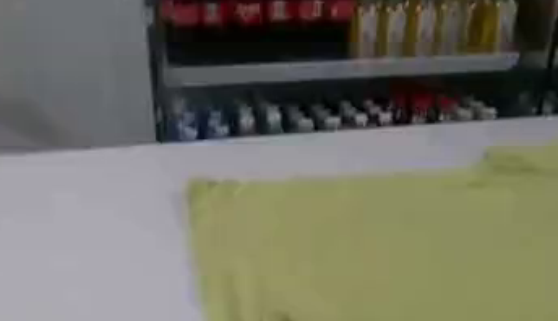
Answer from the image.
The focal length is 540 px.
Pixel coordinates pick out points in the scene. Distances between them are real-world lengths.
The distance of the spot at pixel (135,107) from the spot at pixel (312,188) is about 146.6 centimetres.
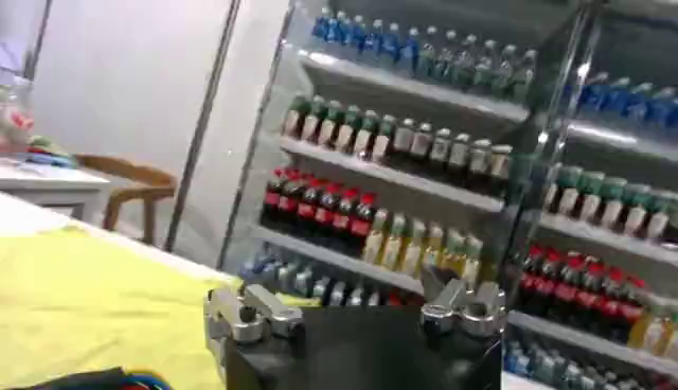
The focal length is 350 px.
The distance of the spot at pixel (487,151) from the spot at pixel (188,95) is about 168.1 centimetres.
